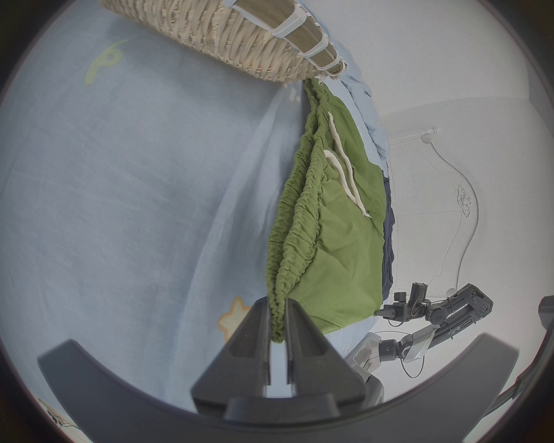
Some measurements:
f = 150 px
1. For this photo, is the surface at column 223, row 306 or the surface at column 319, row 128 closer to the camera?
The surface at column 223, row 306.
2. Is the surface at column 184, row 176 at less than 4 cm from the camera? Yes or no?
No.
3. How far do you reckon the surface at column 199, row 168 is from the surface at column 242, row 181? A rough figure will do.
About 3 cm.
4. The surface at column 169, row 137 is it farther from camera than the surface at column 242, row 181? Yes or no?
No.
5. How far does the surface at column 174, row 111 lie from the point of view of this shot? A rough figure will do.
About 7 cm.
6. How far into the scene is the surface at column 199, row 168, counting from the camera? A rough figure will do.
About 8 cm.
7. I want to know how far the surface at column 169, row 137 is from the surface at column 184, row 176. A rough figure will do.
About 3 cm.
